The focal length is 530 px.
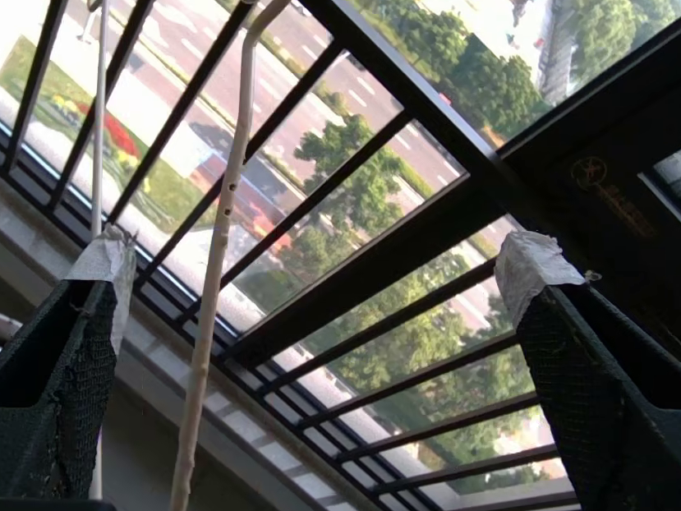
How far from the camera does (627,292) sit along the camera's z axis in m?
0.749

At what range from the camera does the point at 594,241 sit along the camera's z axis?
0.722 meters

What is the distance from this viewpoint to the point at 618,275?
29.12 inches

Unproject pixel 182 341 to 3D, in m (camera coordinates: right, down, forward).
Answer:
(-0.367, 0.199, 1.202)

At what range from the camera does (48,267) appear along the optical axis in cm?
113.6

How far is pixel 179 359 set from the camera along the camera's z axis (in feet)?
3.973

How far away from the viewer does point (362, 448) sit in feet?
4.130

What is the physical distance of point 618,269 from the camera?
0.734 m

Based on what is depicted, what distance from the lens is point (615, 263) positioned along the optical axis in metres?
0.730

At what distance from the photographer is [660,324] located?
2.491 feet
